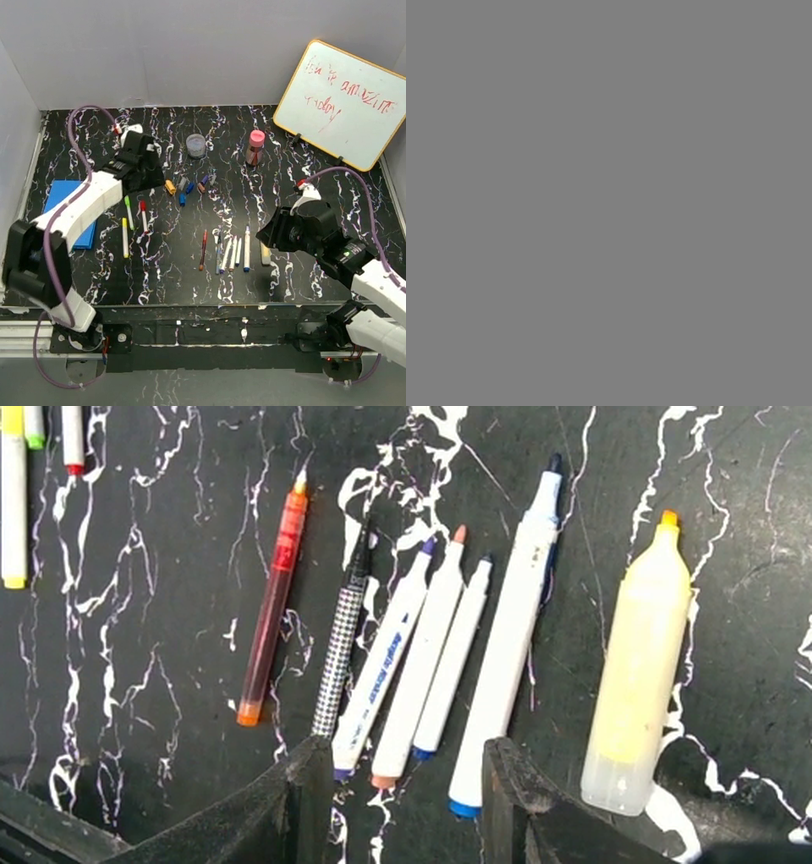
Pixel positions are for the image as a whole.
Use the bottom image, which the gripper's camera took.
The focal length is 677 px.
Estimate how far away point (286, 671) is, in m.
0.318
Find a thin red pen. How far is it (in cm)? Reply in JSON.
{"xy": [271, 603], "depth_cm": 31.0}
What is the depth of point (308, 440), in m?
0.305
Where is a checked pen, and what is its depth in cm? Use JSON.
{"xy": [341, 636], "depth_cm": 29.1}
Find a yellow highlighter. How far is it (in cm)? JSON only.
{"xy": [638, 666], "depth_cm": 22.5}
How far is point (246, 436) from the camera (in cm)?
32.3
